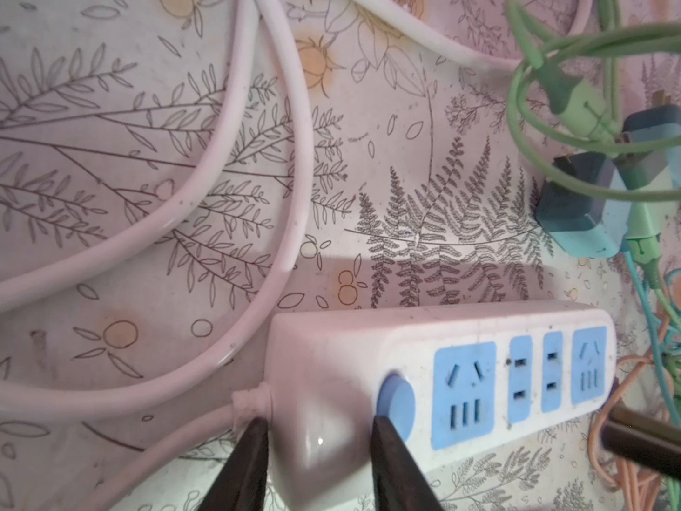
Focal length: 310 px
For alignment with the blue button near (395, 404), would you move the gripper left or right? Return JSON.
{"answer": "right"}
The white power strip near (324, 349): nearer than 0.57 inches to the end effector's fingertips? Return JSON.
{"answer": false}
